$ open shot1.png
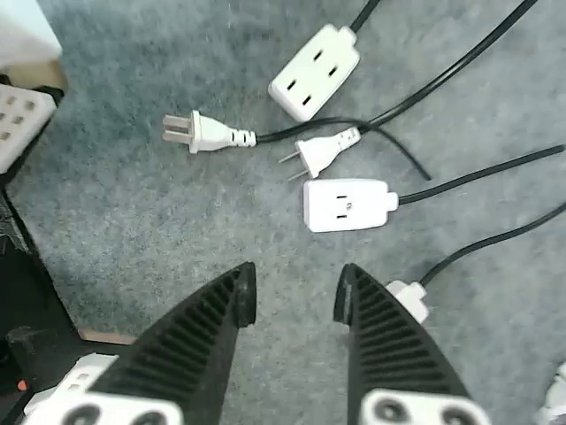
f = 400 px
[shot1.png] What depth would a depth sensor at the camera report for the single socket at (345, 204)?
0.241 meters
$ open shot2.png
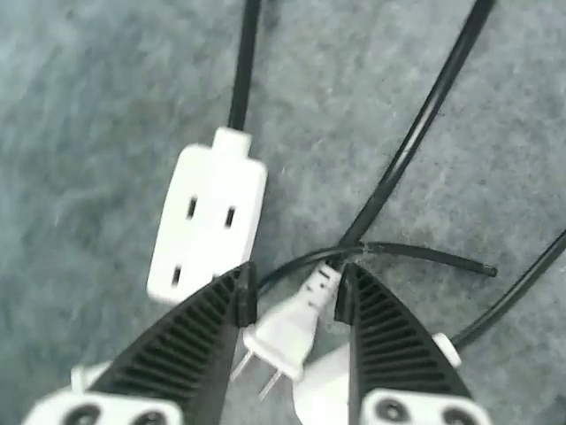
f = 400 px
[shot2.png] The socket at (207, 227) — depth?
0.125 meters
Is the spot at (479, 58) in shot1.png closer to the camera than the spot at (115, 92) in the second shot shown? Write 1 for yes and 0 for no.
0
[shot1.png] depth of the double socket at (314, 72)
0.225 meters
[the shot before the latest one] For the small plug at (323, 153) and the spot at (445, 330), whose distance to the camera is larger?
the spot at (445, 330)
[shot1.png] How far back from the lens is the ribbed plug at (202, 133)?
0.227 meters
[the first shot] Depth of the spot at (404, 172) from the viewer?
0.260 meters
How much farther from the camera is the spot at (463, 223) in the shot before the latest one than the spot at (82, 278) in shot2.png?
0.125 meters
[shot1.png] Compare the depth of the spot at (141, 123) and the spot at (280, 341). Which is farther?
the spot at (280, 341)
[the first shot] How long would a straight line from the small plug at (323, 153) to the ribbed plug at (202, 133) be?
0.072 meters
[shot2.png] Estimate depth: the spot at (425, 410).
0.071 meters
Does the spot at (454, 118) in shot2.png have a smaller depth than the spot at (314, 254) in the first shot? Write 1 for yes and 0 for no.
1
